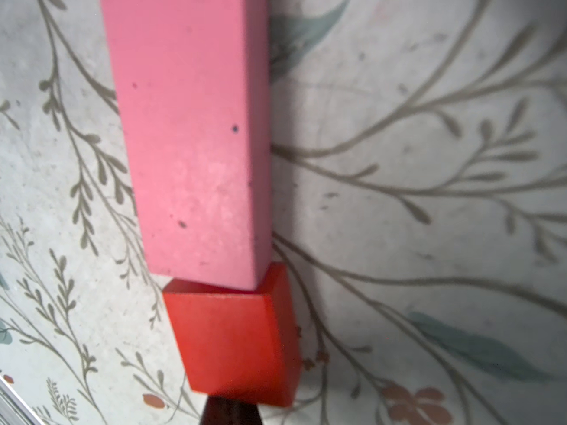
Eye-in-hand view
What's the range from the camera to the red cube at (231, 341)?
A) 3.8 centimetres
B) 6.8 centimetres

B

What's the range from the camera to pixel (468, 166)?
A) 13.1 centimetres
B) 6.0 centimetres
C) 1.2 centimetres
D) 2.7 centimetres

B

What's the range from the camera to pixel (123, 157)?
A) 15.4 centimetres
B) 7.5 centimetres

B

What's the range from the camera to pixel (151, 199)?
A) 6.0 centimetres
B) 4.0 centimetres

A

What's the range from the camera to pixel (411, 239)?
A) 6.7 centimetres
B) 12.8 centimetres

A

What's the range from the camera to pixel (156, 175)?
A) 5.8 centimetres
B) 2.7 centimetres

A

